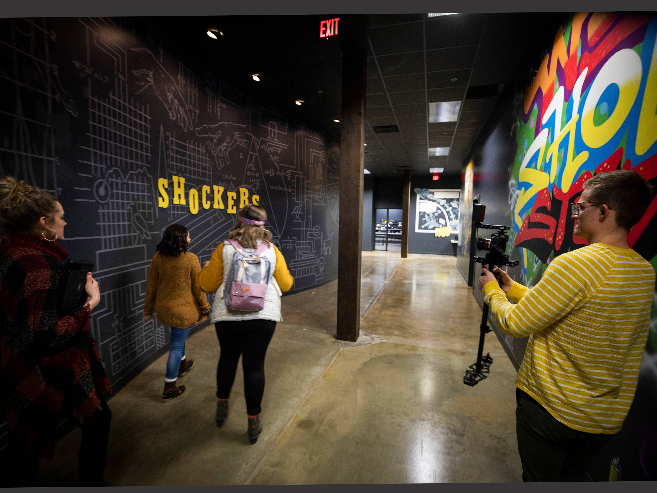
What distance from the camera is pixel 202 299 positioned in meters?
2.36

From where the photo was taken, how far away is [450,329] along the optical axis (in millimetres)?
4015

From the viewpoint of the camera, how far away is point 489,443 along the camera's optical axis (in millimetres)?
1924

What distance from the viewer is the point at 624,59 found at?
5.14 ft

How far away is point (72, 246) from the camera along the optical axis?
2102mm

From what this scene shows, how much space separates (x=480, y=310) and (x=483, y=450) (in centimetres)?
354

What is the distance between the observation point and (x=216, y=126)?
13.1 ft

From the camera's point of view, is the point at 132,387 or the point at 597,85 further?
the point at 132,387

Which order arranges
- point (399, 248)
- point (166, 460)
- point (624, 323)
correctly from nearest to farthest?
point (624, 323)
point (166, 460)
point (399, 248)

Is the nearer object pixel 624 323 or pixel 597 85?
pixel 624 323

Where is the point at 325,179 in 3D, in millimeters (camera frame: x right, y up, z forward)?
(-60, 1522, 6725)

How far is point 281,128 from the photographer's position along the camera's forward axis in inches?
212

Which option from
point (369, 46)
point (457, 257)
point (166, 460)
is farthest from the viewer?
point (457, 257)

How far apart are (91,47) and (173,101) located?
0.99m

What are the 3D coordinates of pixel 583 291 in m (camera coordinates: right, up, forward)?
(0.86, -0.15, 0.98)

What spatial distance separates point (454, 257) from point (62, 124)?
1297 centimetres

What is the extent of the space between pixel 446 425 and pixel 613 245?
1.70 metres

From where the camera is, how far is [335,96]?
4.81 m

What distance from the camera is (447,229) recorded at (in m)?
12.9

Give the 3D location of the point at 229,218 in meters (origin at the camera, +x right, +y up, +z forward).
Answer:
(-1.44, 0.41, 4.31)

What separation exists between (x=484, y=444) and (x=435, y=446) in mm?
326

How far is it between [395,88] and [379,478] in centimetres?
475

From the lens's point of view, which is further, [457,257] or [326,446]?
[457,257]
